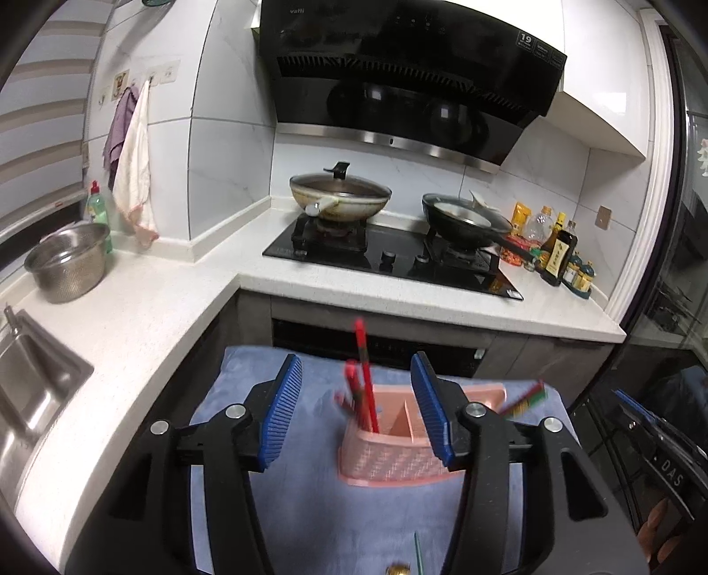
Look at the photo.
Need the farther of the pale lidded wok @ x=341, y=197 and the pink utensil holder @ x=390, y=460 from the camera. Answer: The pale lidded wok
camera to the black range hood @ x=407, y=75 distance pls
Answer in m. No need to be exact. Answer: ~0.64 metres
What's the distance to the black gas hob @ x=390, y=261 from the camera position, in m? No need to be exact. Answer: ~0.72 metres
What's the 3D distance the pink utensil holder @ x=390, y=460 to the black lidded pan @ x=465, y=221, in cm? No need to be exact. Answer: ~66 centimetres
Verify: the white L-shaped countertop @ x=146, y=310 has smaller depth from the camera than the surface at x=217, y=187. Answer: Yes
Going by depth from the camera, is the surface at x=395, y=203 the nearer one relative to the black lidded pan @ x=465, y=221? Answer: No
